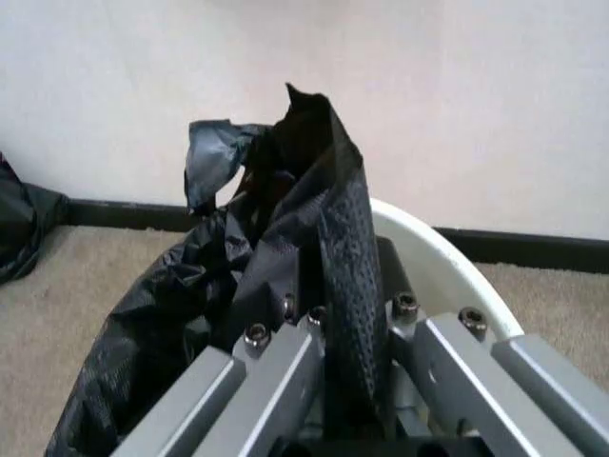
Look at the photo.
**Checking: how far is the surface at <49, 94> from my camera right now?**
51.1 cm

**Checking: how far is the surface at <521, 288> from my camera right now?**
49.5 cm

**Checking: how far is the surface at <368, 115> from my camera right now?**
43.2 cm

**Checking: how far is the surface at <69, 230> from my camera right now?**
65.5 cm

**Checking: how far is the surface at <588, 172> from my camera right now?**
41.5 cm

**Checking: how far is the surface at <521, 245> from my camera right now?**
49.6 cm

